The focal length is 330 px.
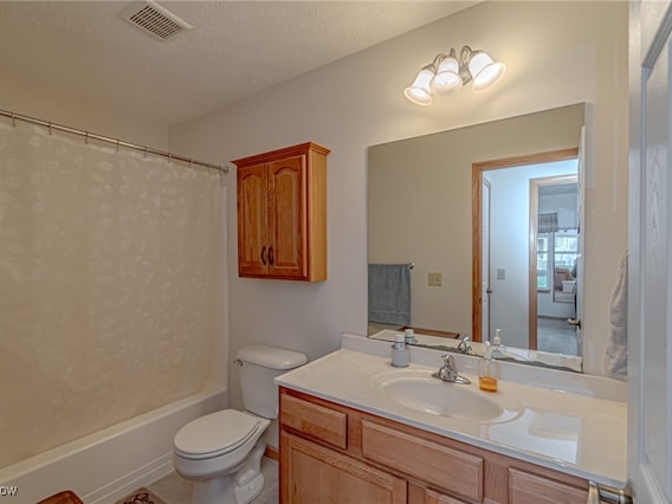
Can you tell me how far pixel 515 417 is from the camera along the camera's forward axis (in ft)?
3.67

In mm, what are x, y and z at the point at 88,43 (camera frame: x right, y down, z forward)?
(-1273, -1071, 1676)

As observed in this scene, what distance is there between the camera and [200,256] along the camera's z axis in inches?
94.5

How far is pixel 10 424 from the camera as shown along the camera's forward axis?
1585mm

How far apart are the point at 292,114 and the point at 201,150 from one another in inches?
37.7

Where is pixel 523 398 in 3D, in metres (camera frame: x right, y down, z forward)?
(0.70, 0.55, 1.26)

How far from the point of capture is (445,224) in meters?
1.64

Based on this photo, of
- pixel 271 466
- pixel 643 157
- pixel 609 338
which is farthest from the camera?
pixel 271 466

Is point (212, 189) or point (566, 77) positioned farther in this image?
point (212, 189)

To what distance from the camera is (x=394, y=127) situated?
67.7 inches

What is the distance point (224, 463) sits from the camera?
5.21ft

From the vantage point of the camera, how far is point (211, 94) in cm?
224

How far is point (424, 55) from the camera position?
63.5 inches

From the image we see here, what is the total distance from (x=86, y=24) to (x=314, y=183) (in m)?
1.30

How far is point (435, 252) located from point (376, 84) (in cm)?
94

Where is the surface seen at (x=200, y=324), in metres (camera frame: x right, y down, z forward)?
(-0.99, 0.53, 2.40)

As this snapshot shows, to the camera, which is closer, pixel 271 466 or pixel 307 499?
pixel 307 499

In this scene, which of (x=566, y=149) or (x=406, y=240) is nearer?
(x=566, y=149)

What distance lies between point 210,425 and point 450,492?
4.23 ft

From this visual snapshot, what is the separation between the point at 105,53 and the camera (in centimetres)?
177

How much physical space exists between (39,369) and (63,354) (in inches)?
4.4

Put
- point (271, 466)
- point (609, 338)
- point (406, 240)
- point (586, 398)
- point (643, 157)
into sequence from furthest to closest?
point (271, 466) > point (406, 240) > point (586, 398) > point (609, 338) > point (643, 157)

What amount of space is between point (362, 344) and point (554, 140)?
1290 mm
